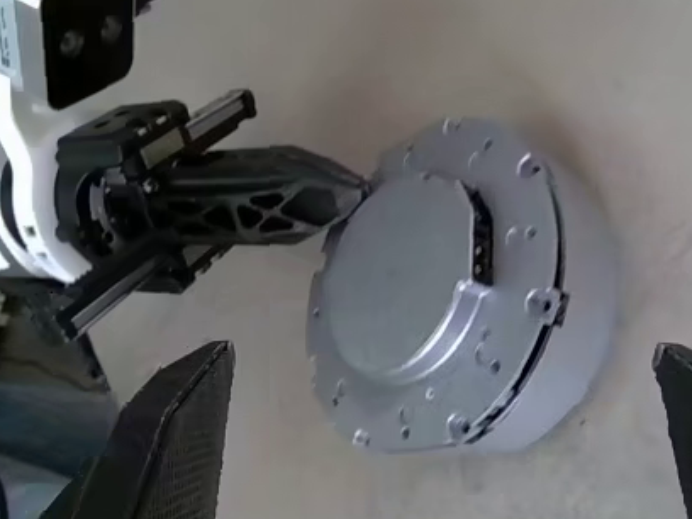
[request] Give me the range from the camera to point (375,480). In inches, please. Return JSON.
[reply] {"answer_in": 8.5}
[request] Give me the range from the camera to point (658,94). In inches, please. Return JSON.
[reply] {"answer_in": 6.9}
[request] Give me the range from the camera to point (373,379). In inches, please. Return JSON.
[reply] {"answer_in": 7.0}
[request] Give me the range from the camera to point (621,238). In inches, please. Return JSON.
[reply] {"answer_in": 6.7}
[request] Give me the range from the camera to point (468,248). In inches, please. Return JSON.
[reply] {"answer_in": 6.3}
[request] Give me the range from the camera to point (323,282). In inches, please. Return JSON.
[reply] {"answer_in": 8.0}
